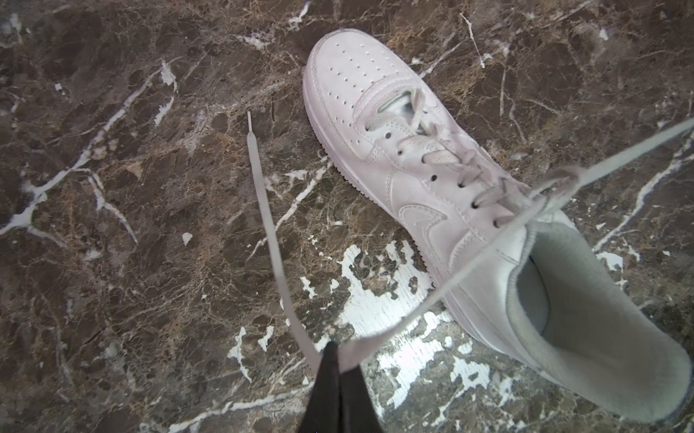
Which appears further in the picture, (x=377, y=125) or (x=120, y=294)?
(x=120, y=294)

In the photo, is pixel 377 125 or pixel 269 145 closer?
pixel 377 125

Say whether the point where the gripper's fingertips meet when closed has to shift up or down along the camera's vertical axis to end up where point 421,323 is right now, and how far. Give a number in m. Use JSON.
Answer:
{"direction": "down", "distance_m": 0.041}

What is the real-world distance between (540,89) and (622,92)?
84 millimetres

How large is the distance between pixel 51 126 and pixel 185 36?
0.142 m

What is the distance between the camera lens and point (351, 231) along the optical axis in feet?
0.740

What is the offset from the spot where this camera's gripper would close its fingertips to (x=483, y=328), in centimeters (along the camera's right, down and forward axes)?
(9.5, 1.7, 6.3)

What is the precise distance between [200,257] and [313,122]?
0.151m

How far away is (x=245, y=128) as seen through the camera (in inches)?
8.88

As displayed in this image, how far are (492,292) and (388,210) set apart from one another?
85 mm

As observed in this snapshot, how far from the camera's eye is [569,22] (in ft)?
0.794

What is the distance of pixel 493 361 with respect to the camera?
0.741 ft

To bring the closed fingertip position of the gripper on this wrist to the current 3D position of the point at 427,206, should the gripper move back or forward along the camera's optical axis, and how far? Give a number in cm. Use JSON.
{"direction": "forward", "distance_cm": 5.7}

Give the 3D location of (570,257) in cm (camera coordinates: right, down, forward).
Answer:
(13.6, 2.2, 14.2)

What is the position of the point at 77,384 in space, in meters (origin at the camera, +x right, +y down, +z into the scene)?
(-0.226, 0.137, 0.211)

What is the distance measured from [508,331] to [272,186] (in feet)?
0.647

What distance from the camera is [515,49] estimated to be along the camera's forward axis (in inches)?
9.40

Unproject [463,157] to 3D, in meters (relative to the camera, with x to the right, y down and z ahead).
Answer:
(0.074, -0.032, 0.144)

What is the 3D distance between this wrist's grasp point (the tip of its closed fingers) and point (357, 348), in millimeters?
138

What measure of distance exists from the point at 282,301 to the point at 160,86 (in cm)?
21.7

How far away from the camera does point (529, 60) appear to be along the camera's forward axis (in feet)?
0.783

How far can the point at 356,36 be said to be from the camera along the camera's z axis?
0.594ft

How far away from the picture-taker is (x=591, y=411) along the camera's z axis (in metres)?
0.228

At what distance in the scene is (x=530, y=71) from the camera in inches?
9.39

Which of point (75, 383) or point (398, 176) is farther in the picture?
point (75, 383)
